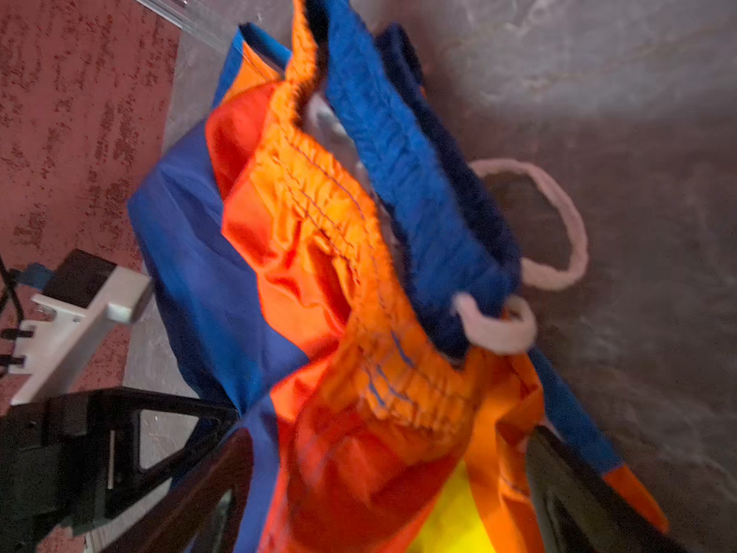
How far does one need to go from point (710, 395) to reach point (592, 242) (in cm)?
4.9

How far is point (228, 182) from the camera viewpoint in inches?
7.17

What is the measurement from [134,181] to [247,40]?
0.400 m

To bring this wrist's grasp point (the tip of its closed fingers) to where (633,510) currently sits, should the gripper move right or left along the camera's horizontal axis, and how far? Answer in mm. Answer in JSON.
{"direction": "right", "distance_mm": 50}

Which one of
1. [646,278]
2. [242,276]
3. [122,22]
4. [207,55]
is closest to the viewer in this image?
[646,278]

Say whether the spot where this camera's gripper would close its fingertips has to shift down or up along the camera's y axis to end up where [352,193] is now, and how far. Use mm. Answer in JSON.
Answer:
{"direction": "up", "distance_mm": 77}

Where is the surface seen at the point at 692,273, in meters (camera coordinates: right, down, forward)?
(0.093, -0.001, 0.084)

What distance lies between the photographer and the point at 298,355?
0.181 meters

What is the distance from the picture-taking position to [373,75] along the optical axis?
118 millimetres

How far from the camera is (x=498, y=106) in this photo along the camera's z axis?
0.412 feet

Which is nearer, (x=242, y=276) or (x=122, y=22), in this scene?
(x=242, y=276)

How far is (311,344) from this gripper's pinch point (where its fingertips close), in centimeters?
7.5

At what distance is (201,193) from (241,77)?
0.078 meters

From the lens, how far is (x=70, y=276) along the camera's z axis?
7.84 inches

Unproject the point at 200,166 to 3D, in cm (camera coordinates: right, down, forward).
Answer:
(-10.5, -6.5, 20.0)

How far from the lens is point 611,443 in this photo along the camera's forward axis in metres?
0.094

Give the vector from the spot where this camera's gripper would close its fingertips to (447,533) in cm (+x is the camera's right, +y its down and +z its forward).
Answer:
(2.5, 4.0, 1.8)

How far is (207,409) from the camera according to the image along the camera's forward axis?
218 millimetres

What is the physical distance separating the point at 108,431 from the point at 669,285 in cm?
26.6

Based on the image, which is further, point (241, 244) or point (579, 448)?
point (241, 244)

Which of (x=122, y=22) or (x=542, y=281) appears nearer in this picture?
(x=542, y=281)

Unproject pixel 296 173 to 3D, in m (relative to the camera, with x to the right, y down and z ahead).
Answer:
(-0.030, -0.041, 0.133)

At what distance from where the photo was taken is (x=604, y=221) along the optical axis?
0.323ft

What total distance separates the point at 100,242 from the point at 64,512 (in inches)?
16.72

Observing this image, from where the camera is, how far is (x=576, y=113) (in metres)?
0.106

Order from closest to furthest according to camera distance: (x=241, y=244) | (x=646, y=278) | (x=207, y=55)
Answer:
(x=646, y=278) < (x=241, y=244) < (x=207, y=55)

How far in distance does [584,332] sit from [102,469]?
0.242 meters
